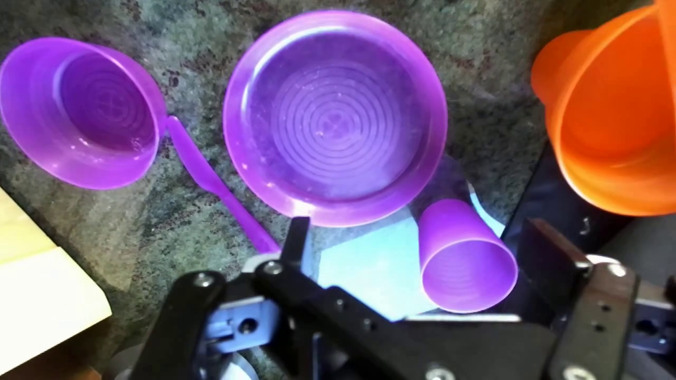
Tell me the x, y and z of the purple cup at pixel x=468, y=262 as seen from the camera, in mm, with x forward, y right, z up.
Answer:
(367, 121, -67)
